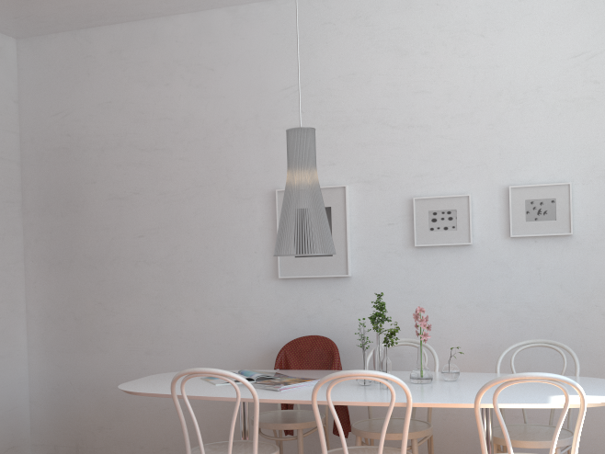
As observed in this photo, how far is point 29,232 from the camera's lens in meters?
5.39

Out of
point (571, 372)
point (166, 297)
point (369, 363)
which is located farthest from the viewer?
point (166, 297)

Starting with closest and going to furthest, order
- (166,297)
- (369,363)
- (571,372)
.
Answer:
(571,372) → (369,363) → (166,297)

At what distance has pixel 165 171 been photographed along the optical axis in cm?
510

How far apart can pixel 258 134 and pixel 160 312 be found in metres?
1.27

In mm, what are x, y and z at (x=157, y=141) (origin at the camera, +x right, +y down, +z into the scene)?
(-912, -540, 5130)

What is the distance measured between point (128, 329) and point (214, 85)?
64.1 inches

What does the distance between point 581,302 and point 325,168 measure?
1.59m

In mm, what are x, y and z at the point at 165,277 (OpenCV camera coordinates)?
(-859, 315, 5082)

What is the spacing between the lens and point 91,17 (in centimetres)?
507

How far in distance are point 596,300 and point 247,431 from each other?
1951mm

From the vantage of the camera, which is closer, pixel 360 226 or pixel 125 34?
pixel 360 226

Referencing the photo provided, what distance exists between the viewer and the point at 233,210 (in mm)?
4961

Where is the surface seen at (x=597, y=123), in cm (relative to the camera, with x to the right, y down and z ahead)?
(153, -53, 438)

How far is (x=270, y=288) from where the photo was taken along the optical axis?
16.0 ft

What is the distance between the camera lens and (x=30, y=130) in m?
5.41

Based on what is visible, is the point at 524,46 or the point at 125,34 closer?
the point at 524,46

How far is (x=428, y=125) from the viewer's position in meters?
4.63

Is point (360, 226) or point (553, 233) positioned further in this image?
point (360, 226)

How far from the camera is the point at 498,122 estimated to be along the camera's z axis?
452 centimetres

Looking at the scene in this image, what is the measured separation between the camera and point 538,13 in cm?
448

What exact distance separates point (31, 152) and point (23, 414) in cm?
175

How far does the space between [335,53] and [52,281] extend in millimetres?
2350
